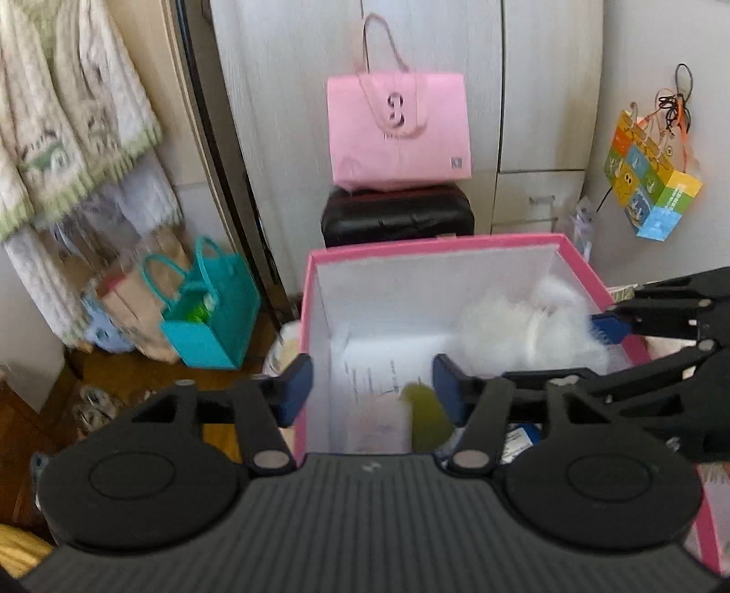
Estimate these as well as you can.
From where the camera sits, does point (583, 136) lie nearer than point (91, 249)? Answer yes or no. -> yes
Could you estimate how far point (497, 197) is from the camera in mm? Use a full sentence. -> In camera coordinates, point (497, 197) has a depth of 978 millimetres.
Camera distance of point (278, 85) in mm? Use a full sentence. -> Along the camera's viewing axis, point (278, 85) is 709 millimetres out.
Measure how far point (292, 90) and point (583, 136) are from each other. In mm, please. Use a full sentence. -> Measured in 3D, the distance from point (292, 90) to point (583, 136) is 868 millimetres.
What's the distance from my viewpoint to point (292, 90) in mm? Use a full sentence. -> The depth of point (292, 90) is 721 millimetres.
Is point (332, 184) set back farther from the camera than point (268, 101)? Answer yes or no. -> yes
